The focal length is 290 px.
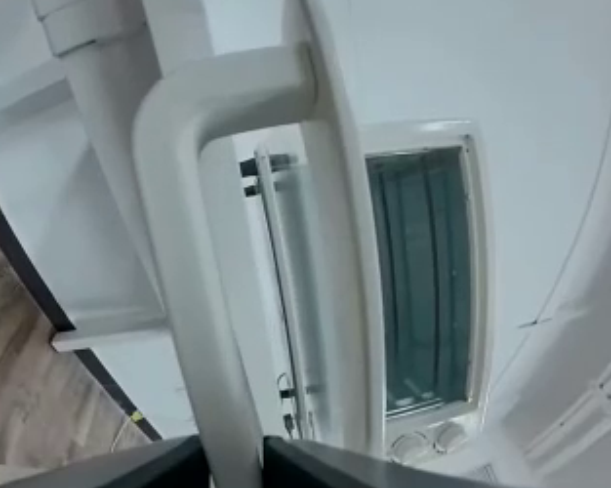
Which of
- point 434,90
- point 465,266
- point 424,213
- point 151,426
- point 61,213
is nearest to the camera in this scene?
point 465,266

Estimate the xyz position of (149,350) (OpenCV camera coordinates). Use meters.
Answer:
(-0.551, 0.376, 0.904)

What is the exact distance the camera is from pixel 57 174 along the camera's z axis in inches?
22.60

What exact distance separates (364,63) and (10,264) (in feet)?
3.65

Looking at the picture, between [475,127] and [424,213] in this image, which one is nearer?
[475,127]

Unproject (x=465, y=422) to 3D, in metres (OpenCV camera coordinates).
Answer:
(0.224, 0.222, 0.340)

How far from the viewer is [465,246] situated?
34.8 centimetres

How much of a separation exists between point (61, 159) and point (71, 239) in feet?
0.75

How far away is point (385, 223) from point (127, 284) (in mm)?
716

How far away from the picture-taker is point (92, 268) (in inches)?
27.89

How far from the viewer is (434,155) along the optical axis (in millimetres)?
342

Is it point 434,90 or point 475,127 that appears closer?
point 475,127

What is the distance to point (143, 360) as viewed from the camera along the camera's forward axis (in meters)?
0.92

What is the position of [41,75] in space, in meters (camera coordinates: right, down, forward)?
(-0.533, -0.403, 0.450)

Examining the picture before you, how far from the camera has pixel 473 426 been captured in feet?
1.13

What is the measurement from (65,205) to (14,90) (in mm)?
315

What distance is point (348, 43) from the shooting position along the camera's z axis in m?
0.64

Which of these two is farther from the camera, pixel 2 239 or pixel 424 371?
pixel 2 239

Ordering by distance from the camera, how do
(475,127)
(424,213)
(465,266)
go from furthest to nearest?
(424,213) → (465,266) → (475,127)

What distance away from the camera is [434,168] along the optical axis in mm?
363

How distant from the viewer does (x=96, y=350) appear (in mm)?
849

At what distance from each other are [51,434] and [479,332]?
3.726 ft

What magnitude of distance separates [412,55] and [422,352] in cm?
66.7
